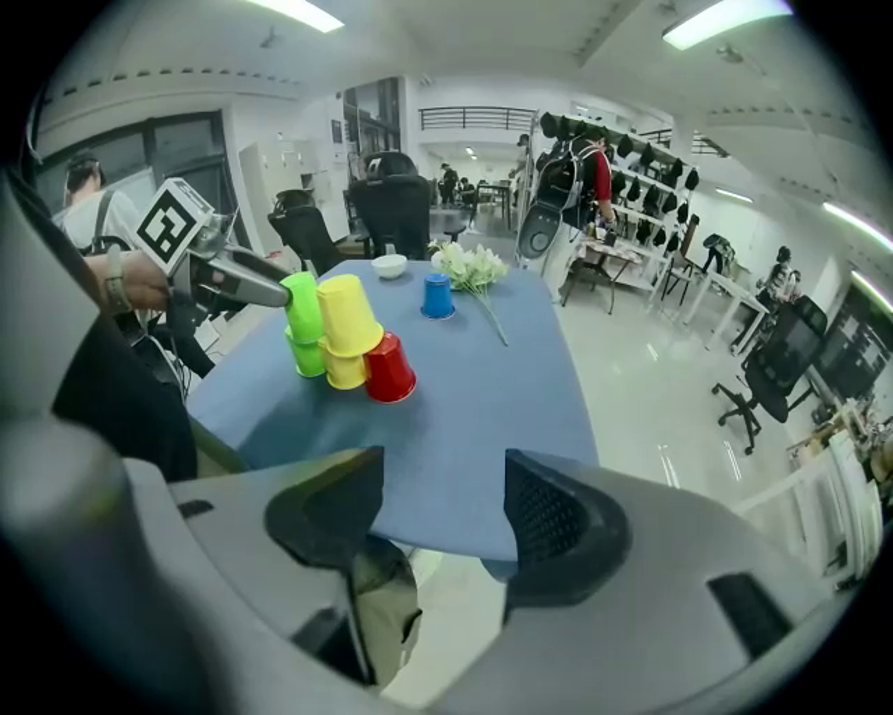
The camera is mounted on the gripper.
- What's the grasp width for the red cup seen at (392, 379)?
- 5.7 cm
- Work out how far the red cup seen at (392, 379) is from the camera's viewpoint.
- 26.9 cm
